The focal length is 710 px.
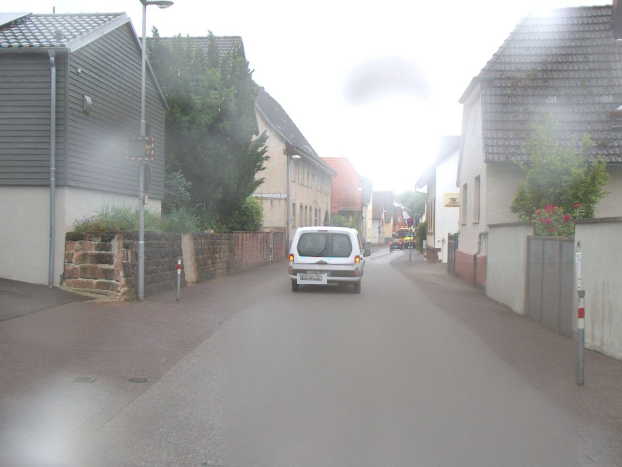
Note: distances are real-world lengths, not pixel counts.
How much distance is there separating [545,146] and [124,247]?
34.3 ft

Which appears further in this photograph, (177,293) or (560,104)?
(560,104)

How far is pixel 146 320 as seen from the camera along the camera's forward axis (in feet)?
40.7

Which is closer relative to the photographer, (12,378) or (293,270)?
(12,378)

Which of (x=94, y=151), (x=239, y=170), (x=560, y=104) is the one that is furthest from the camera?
(x=239, y=170)

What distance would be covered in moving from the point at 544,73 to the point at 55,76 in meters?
13.8

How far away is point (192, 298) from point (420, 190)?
118ft

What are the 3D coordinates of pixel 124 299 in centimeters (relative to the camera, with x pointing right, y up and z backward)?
(-397, -133, -1507)

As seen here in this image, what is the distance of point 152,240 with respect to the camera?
17088 millimetres

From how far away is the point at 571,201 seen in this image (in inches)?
680

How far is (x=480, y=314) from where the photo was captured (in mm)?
14727

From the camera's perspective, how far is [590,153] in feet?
60.4

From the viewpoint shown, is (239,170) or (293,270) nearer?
(293,270)

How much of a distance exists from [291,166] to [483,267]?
1065 inches

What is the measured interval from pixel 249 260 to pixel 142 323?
18.2 meters

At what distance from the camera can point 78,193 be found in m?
16.1

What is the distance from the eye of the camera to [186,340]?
34.6 ft

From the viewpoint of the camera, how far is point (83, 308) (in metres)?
13.6

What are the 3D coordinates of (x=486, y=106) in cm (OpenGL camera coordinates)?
(507, 349, -2066)

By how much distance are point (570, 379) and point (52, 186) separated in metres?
11.8

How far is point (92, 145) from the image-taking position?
16.6 meters

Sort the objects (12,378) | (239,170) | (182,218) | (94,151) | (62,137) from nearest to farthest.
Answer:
(12,378)
(62,137)
(94,151)
(182,218)
(239,170)

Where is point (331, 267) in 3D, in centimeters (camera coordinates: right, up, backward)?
(47, -73, -1603)
